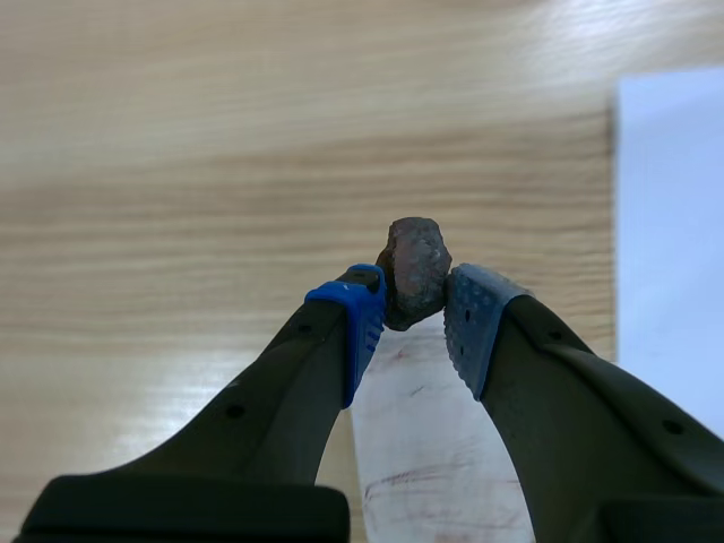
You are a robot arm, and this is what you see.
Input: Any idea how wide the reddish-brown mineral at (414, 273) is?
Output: About 2.1 cm
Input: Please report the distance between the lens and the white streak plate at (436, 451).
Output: About 16.6 cm
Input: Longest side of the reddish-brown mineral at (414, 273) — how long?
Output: About 3.4 cm
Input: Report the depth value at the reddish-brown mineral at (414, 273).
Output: About 14.3 cm
